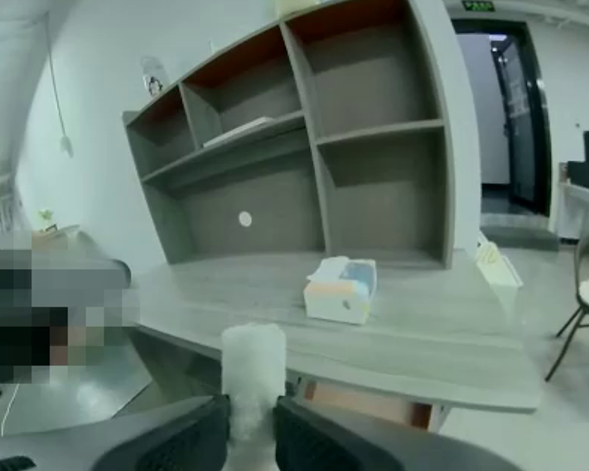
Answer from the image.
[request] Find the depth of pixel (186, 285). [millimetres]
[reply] 539 millimetres
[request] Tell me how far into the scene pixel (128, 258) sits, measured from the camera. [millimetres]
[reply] 1076 millimetres
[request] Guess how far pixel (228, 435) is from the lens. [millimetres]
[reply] 81 millimetres
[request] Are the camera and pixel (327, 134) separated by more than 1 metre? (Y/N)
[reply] N
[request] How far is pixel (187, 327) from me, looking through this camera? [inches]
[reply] 13 inches
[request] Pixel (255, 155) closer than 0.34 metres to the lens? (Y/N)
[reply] N
